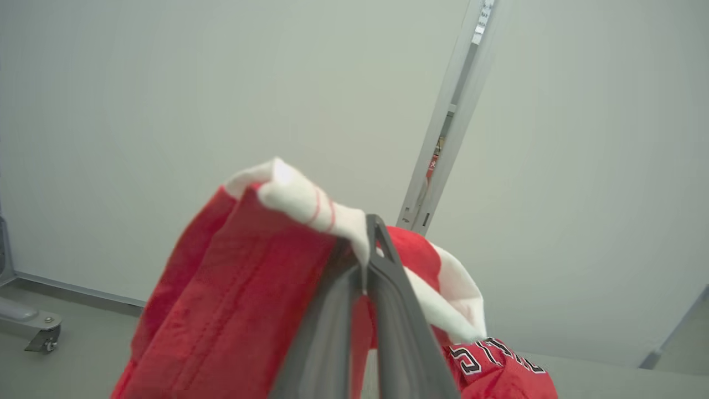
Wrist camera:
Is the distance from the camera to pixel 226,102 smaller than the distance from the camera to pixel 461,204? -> Yes.
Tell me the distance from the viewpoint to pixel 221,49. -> Somewhere near 0.541 metres.
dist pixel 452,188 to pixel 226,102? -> Best guess: 0.550 metres.
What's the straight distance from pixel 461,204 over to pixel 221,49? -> About 0.637 metres apart.
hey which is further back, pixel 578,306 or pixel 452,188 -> Pixel 578,306, it's more distant.
